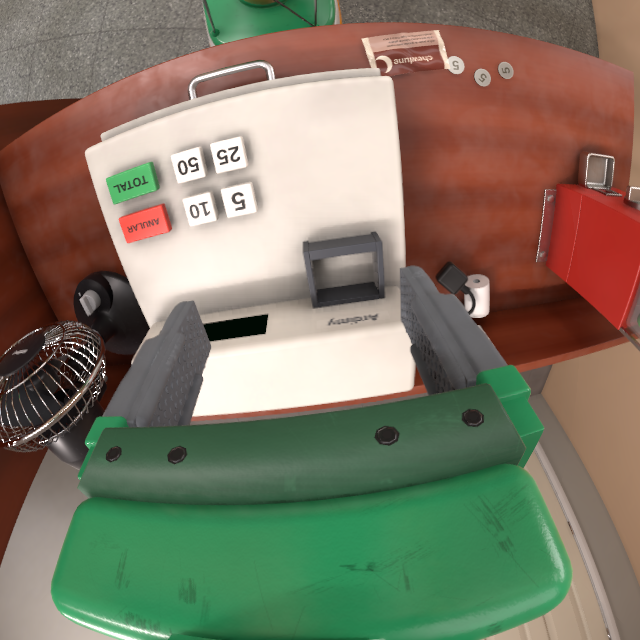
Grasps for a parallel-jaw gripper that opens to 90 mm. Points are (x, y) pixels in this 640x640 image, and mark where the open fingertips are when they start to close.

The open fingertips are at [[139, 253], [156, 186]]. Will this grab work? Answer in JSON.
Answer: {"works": false, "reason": "blocked"}

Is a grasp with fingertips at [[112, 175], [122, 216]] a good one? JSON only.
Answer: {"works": false, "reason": "finger_hits_object"}

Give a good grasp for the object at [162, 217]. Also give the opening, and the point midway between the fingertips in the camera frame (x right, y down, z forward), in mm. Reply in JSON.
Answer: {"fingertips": [[119, 229], [177, 214]], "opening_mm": 74, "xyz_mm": [-180, -102, 302]}

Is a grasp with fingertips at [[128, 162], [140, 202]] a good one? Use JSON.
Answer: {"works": true}

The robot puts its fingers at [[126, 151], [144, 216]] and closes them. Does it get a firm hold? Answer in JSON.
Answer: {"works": false, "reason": "blocked"}

